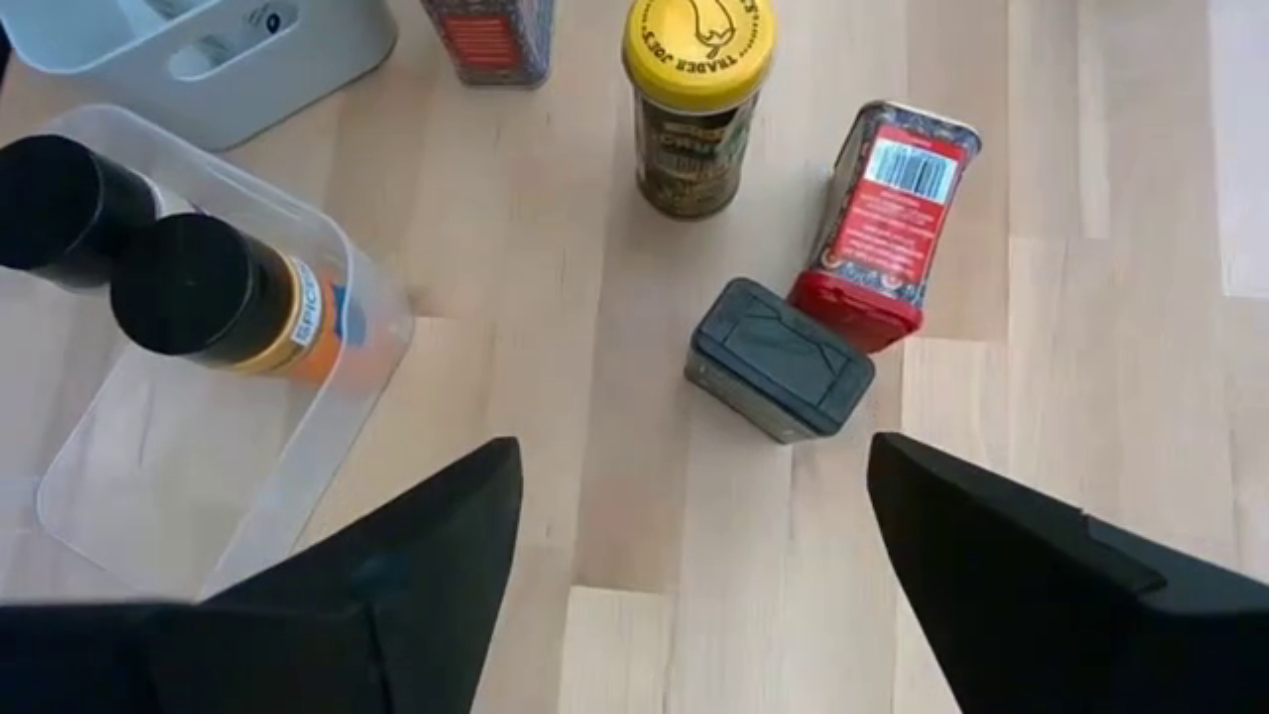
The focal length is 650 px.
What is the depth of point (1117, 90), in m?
0.309
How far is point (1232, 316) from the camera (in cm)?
28.8
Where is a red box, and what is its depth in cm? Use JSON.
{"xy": [887, 199], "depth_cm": 23.5}
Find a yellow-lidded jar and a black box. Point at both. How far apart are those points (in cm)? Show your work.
Yellow-lidded jar: at (696, 90), depth ~ 20.4 cm
Black box: at (780, 361), depth ~ 21.5 cm
Difference across the image ~ 9.1 cm
Depth difference = 21.5 - 20.4 = 1.1 cm
Straight-line distance = sqrt(difference across the image**2 + depth difference**2) = sqrt(9.1**2 + 1.1**2) = 9.2 cm
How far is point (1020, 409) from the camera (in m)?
0.286
